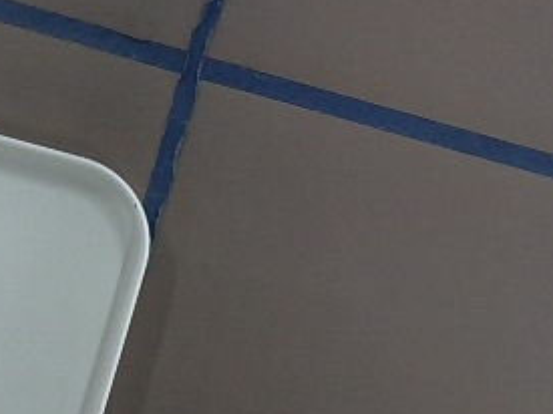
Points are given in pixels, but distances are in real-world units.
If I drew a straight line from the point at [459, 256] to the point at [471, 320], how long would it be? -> 2.8 cm
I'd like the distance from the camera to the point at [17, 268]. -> 38.4 cm
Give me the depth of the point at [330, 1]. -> 40.2 cm
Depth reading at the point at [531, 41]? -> 40.1 cm
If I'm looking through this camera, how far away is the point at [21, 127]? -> 39.4 cm
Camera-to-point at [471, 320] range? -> 38.7 cm
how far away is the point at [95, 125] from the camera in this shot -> 39.4 cm
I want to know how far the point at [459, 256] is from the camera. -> 39.0 cm
